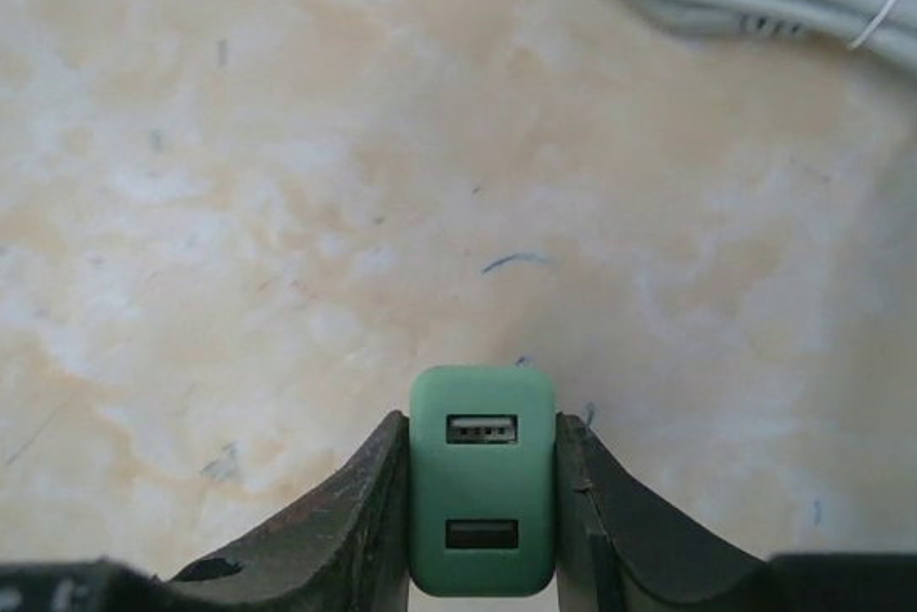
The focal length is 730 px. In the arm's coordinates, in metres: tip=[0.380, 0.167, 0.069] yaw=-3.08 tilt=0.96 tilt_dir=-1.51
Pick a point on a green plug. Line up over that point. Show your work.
Green plug: at (483, 408)
Going straight down, the gripper lands at: (492, 425)
Offset right in the picture: about -0.001 m
Offset up in the picture: about 0.003 m
Picture right, in the arm's axes = (cos(yaw), sin(yaw)) = (cos(-3.08), sin(-3.08)) = (-0.998, -0.062)
Picture up, in the arm's axes = (-sin(yaw), cos(yaw)) = (0.062, -0.998)
Move = offset right * picture right + offset up * picture up = -0.001 * (-0.998, -0.062) + 0.003 * (0.062, -0.998) = (0.001, -0.003) m
New position = tip + move = (0.380, 0.167) + (0.001, -0.003) = (0.381, 0.164) m
Length of the move = sqrt(0.001^2 + (-0.003)^2) = 0.003 m
Lined up before the move (within 0.02 m)? 0.003 < 0.02, so yes
